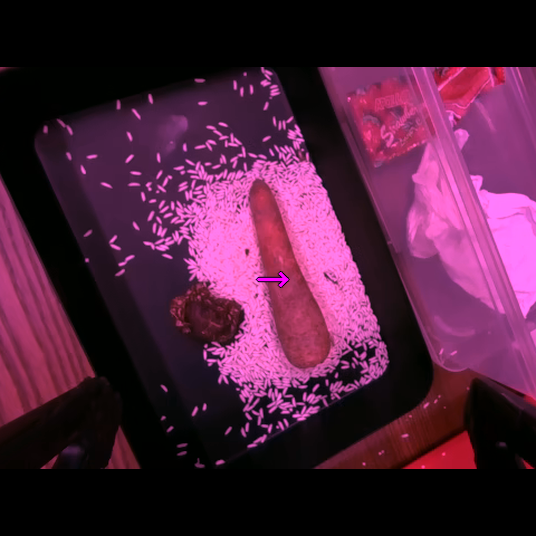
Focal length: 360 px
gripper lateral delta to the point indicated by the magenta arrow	0.3 cm left
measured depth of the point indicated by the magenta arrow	23.1 cm
